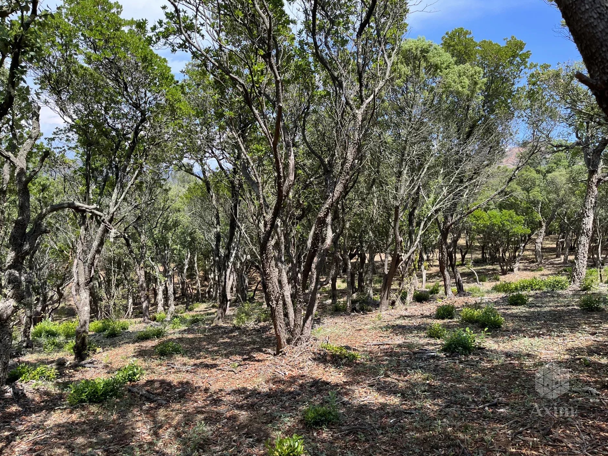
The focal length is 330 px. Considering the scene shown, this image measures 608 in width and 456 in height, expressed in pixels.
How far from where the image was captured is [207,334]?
41.0 feet

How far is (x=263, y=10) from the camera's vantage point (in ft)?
22.6

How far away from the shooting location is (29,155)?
7.91m

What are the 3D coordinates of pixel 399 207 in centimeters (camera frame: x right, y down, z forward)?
(334, -74, 1166)

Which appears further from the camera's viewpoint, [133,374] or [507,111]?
[507,111]

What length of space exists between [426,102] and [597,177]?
8.64m

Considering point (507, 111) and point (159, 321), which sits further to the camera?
point (159, 321)

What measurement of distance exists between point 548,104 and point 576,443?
14054mm

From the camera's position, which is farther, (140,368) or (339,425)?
(140,368)

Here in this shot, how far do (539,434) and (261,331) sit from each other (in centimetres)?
927

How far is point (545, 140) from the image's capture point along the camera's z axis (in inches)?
531

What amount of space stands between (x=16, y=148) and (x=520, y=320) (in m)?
13.3

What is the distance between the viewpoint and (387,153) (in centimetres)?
1195

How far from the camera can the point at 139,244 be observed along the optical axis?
21.3 m

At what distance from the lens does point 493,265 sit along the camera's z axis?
1408 inches

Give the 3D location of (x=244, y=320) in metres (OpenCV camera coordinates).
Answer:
(-2.47, 3.86, 13.92)

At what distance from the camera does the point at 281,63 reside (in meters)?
7.94

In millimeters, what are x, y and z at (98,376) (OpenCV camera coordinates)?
(-4947, 3556, 7982)

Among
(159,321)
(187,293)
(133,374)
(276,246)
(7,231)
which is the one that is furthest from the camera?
(187,293)

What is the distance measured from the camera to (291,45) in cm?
824

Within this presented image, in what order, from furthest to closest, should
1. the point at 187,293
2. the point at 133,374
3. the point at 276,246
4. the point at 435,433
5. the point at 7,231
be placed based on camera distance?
the point at 187,293, the point at 7,231, the point at 276,246, the point at 133,374, the point at 435,433

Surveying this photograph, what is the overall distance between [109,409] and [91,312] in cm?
3114

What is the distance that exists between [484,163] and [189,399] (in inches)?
525
